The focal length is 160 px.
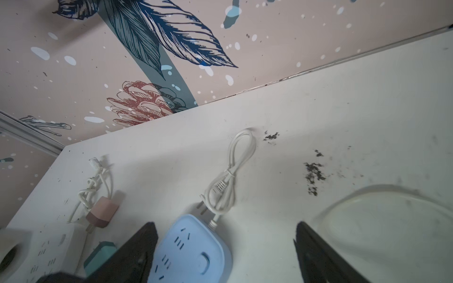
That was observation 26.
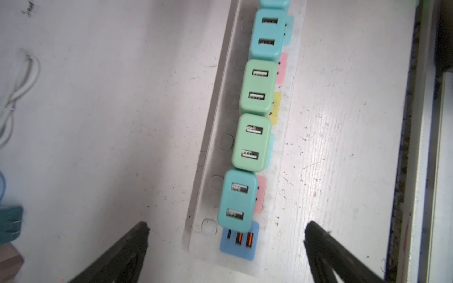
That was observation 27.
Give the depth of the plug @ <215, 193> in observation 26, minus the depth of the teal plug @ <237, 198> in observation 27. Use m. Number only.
0.154
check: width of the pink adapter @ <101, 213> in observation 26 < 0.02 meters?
no
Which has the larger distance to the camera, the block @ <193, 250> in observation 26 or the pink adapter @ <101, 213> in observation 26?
pink adapter
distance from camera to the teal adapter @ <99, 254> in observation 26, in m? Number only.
0.258
